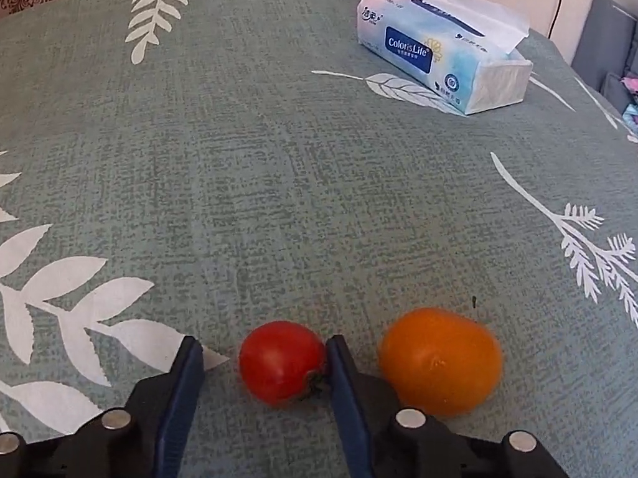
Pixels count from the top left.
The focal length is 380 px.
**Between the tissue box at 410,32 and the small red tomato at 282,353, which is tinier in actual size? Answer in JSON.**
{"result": "small red tomato"}

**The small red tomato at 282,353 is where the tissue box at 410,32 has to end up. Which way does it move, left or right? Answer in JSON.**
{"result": "left"}

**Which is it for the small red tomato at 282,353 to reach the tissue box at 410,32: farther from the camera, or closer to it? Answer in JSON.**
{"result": "farther"}

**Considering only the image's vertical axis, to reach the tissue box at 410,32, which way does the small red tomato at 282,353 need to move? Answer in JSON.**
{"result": "up"}

